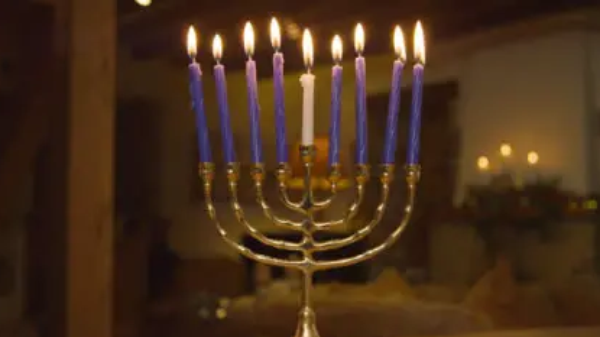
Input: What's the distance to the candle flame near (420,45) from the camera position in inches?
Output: Its depth is about 46.6 inches.
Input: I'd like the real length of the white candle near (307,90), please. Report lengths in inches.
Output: Approximately 3.7 inches.
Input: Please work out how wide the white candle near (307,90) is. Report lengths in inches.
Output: Roughly 0.3 inches.
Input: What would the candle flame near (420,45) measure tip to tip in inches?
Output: I'd put the candle flame near (420,45) at 1.4 inches.
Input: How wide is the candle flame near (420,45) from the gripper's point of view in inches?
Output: About 0.3 inches.
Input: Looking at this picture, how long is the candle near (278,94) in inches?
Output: Around 4.6 inches long.
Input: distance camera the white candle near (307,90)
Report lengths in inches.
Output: That's 45.3 inches.
